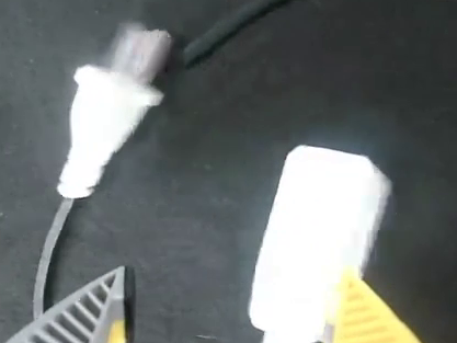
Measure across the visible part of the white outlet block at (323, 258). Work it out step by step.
Actual span ~ 2.9 cm
Endpoints: (262, 241), (360, 269)
Span in pixels = sqrt((360 - 262)**2 + (269 - 241)**2) = 102 px
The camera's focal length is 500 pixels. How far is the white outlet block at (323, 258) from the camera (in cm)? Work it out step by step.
Depth = focal length * actual span / span in pixels = 500 * 2.9 / 102 = 14.2 cm
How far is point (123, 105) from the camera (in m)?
0.143
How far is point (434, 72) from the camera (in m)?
0.140
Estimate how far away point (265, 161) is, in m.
0.151
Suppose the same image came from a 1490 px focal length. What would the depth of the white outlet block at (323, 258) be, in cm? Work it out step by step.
Depth = focal length * actual span / span in pixels = 1490 * 2.9 / 102 = 42.4 cm
